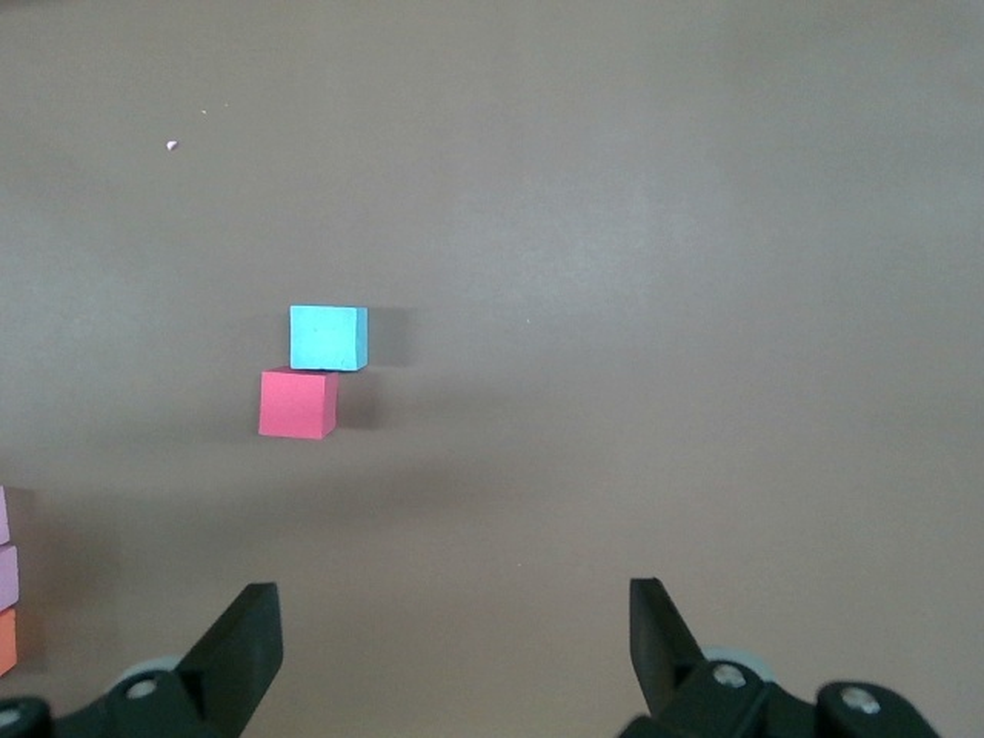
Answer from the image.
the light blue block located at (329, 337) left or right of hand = Left
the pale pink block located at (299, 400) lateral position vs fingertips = Left: 16.8cm
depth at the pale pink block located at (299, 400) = 55.1cm
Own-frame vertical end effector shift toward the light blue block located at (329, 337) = Up
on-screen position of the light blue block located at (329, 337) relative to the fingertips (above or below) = Above
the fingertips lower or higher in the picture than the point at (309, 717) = Higher
